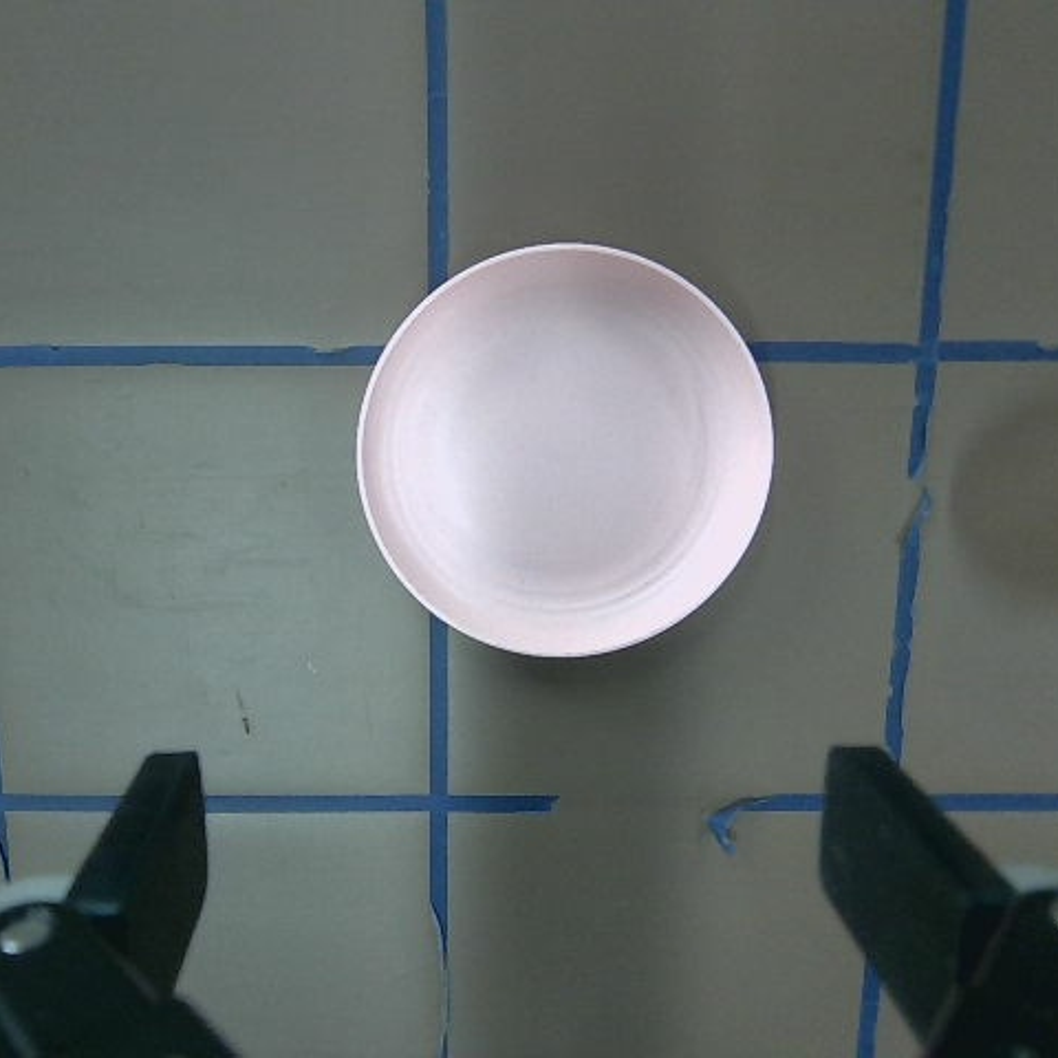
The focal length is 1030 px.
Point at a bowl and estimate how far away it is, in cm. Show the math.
Location: (563, 439)
Edges: (358, 450), (772, 450)
Apparent size = 772 - 358 = 414 px
Actual size ≈ 19.6 cm
Depth = focal length × actual size / apparent size = 1030 × 19.6 / 414 = 48.8 cm
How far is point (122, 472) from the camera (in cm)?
51.8
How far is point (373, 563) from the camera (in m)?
0.526
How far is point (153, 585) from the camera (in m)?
0.529
